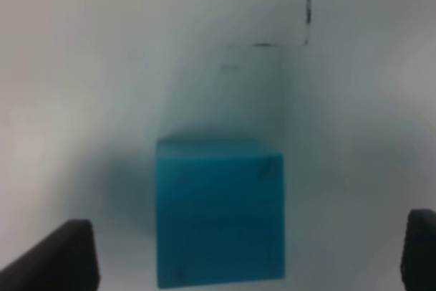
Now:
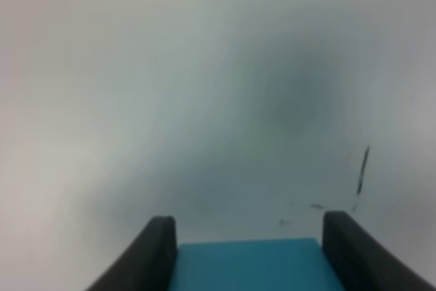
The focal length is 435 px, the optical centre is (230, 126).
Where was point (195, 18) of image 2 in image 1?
out of view
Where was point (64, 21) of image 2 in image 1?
out of view
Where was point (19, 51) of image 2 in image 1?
out of view
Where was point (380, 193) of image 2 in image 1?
[341, 22]
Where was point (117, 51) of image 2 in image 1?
out of view
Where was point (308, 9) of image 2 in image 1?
out of view
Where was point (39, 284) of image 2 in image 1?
out of view
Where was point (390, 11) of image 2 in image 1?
out of view
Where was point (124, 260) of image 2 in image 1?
on the gripper
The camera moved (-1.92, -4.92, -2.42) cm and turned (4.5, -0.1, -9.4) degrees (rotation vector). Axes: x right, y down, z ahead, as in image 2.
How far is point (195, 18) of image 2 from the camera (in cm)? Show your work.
Match in image 1: out of view, so can't triangulate
Depth by eye ≈ 18.0 cm
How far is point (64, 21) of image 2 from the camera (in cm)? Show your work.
Match in image 1: out of view, so can't triangulate
Depth by eye ≈ 17.4 cm
